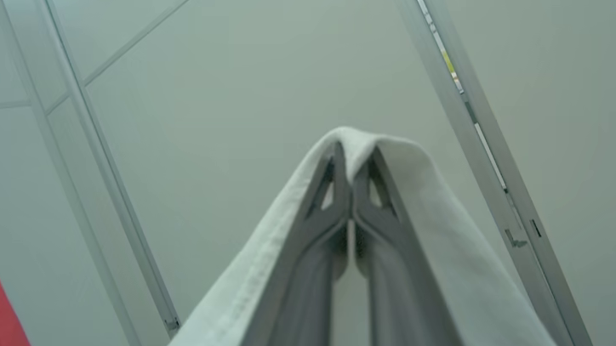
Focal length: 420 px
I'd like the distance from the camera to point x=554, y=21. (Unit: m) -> 0.490 metres
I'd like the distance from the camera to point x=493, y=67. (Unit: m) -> 0.537 metres
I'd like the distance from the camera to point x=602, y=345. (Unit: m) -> 0.571 metres
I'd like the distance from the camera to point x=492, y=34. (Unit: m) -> 0.527 metres
